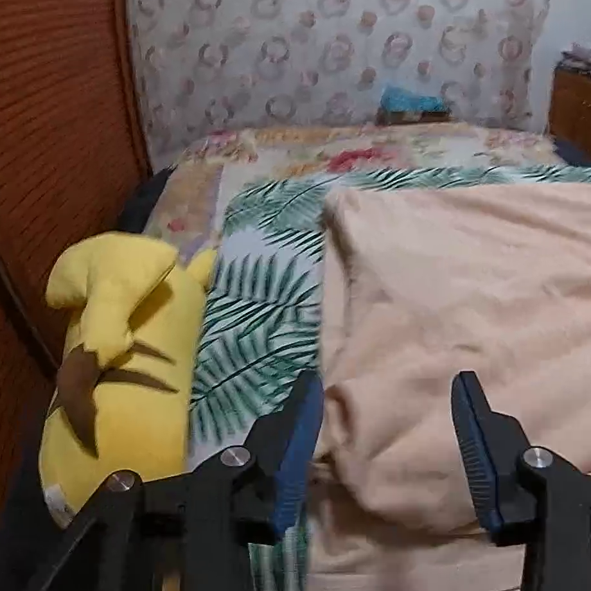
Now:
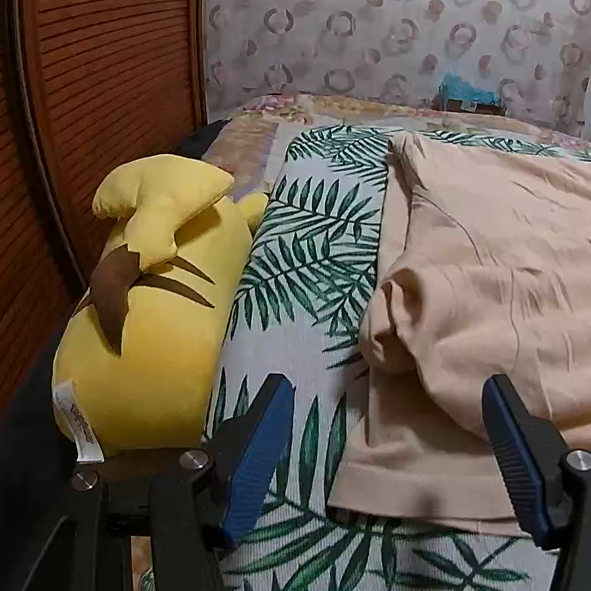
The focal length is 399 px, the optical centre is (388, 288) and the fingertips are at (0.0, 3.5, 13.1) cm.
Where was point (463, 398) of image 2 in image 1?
[406, 507]
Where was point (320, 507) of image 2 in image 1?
out of view
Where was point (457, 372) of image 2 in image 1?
[397, 484]
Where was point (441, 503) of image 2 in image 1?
out of view
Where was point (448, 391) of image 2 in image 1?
[389, 505]
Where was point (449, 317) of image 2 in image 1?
[382, 432]
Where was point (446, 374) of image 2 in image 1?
[387, 488]
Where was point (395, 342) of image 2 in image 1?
[335, 459]
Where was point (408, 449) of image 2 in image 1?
[364, 555]
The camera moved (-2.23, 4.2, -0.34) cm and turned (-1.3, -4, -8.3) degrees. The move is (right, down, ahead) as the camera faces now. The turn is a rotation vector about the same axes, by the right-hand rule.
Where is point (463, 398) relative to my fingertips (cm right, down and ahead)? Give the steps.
Same point in image 1: (406, 507)
Lens distortion: too large to triangulate
Estimated depth ≈ 14.5 cm
Right of the camera ≈ 2.8 cm
Down from the camera ≈ 4.2 cm
From the fingertips = (right, down, depth) - fingertips = (2.8, 4.2, 14.5) - (0.0, 3.5, 13.1) = (2.8, 0.7, 1.4) cm
If I closed now, would that point be between the fingertips? maybe
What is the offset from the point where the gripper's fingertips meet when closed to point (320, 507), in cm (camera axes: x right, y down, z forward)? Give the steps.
Same point in image 1: out of view, so can't triangulate
Estimated depth ≈ 13.1 cm
Right of the camera ≈ -2.5 cm
Down from the camera ≈ 8.1 cm
From the fingertips = (right, down, depth) - fingertips = (-2.5, 8.1, 13.1) - (0.0, 3.5, 13.1) = (-2.5, 4.6, 0.0) cm
If I closed now, would that point be between the fingertips? no
